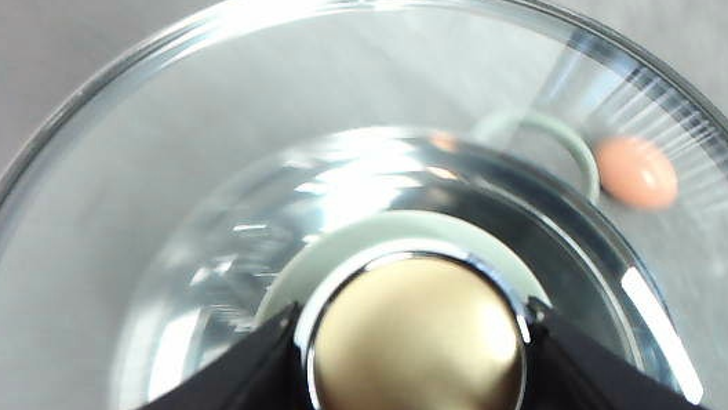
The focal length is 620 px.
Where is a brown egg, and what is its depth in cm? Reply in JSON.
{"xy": [639, 176], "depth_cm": 45.3}
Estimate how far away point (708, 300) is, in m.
0.43
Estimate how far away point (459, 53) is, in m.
0.51
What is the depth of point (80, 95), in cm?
17.4
